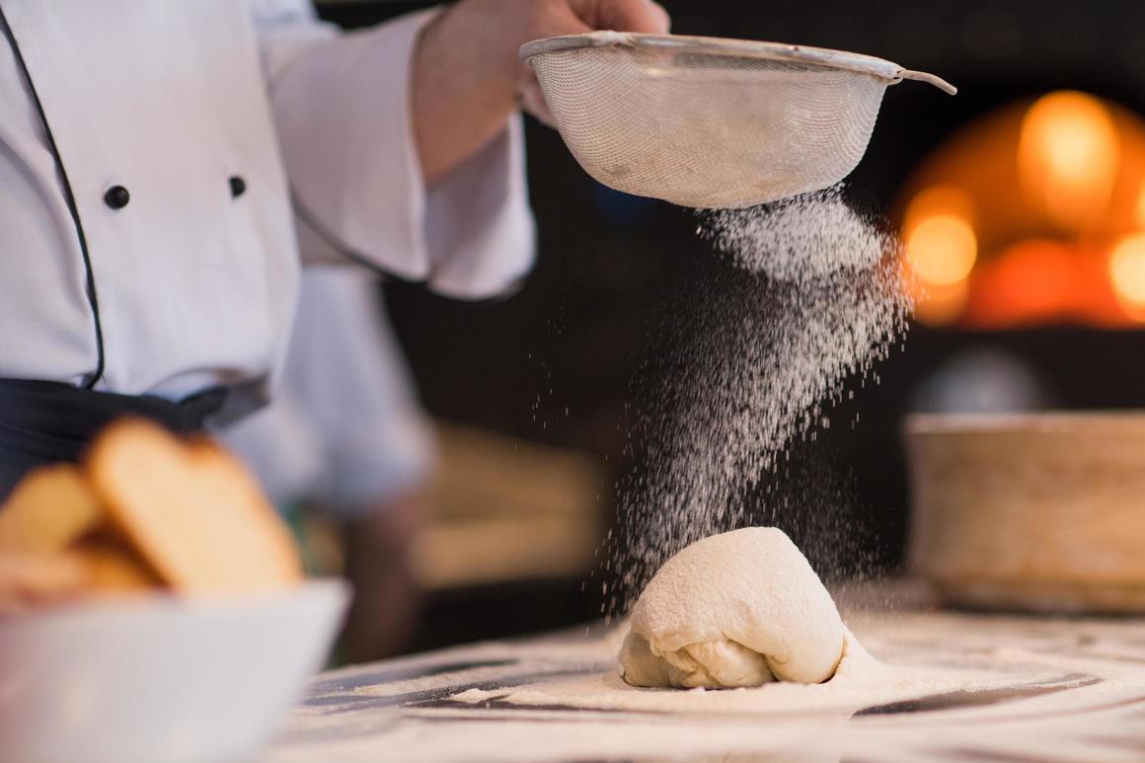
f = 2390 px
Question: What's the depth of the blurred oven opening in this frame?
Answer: approx. 3.66 metres

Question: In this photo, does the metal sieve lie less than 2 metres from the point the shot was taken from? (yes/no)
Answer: yes

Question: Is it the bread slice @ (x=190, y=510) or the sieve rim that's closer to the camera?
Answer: the bread slice

